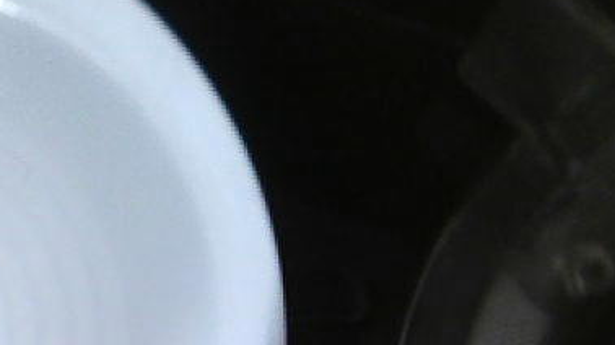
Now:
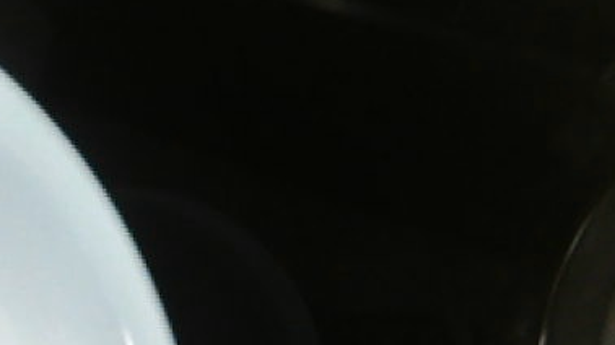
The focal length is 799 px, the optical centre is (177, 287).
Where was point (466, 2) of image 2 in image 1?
out of view
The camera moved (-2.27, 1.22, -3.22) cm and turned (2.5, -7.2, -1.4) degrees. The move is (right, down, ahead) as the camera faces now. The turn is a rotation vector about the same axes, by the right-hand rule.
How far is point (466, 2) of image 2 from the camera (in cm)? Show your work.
Match in image 1: out of view, so can't triangulate
Depth by eye ~ 21.5 cm
